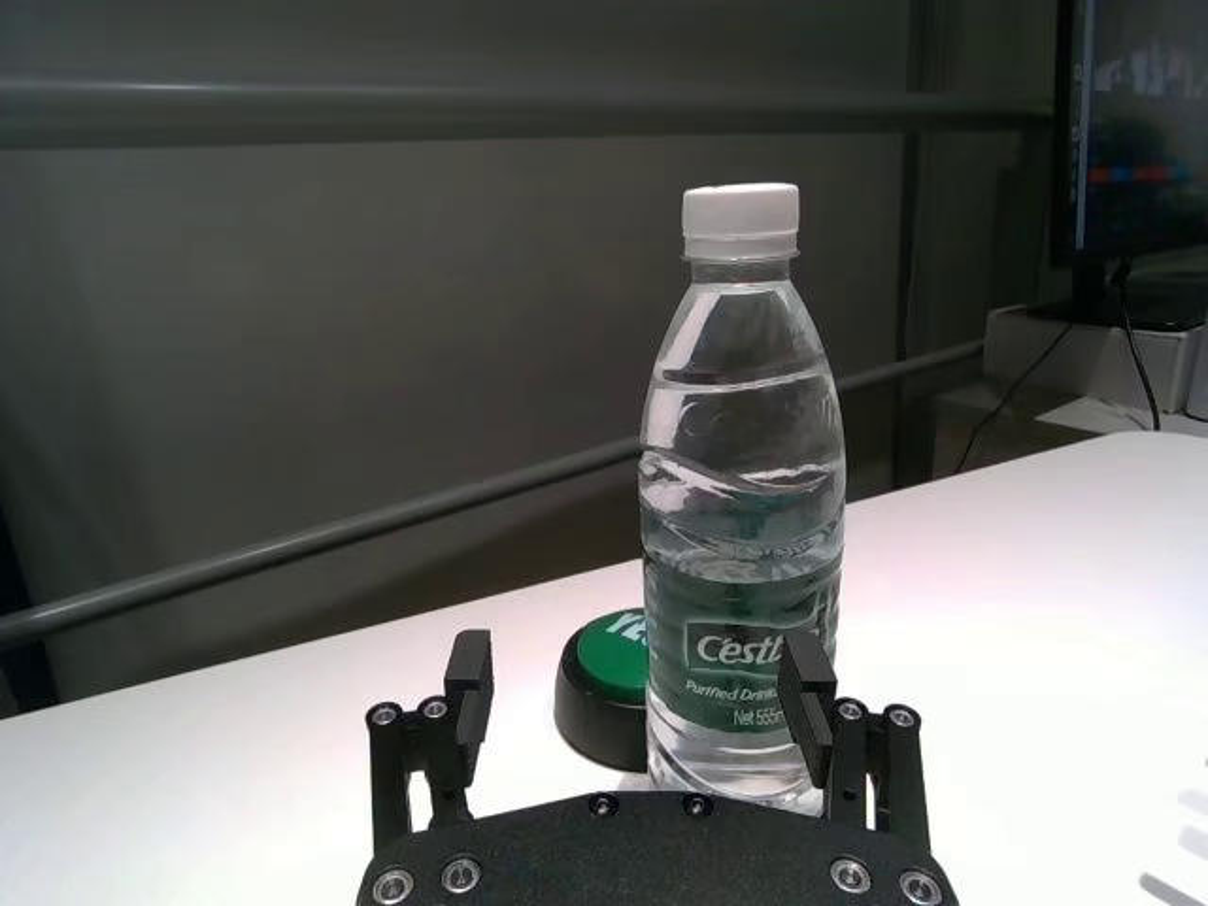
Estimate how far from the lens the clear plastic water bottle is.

Close to 8.1 in.

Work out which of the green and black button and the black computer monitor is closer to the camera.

The green and black button is in front.

